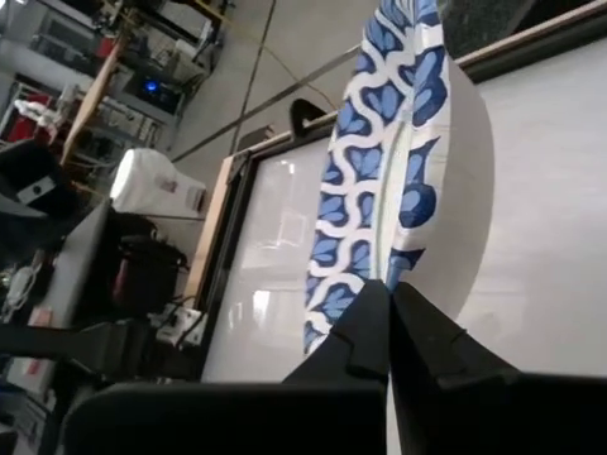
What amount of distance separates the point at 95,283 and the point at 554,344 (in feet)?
3.113

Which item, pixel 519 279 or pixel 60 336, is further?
pixel 60 336

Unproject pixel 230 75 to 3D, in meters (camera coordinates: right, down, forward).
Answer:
(-0.563, -1.202, 3.292)

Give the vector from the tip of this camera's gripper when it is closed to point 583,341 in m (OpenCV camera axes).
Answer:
(0.150, 0.051, 0.124)

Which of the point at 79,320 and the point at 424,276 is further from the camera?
the point at 79,320

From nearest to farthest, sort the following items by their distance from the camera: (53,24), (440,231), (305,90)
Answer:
(440,231) < (305,90) < (53,24)

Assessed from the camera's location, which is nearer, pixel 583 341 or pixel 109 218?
pixel 583 341

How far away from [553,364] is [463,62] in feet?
0.963

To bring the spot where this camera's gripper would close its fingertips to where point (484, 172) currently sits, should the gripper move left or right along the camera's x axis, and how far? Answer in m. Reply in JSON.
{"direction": "right", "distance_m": 0.033}

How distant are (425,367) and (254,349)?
1.720 feet

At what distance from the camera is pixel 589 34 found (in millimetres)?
291

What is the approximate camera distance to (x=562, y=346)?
24.1 cm

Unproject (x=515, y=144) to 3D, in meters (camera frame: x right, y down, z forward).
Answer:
(0.171, -0.067, 0.315)

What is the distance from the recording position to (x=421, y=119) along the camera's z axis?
0.106 m

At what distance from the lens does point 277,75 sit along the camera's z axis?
2.619m

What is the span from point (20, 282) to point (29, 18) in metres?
3.395

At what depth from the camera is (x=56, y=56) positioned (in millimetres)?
3781

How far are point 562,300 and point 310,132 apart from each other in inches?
17.09

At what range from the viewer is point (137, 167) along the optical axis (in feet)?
8.456

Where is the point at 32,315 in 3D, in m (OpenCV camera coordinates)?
(-0.771, 0.252, 1.237)

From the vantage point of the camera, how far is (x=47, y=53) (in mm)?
3760

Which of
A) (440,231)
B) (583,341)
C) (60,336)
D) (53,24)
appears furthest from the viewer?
(53,24)

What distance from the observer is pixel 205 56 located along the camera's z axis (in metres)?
3.743

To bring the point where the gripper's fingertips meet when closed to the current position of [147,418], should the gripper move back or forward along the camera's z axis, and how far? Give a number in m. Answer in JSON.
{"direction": "back", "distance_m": 0.072}

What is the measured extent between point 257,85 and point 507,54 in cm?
266.0

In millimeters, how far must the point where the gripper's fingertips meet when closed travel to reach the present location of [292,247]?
461

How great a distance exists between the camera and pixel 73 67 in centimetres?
383.9
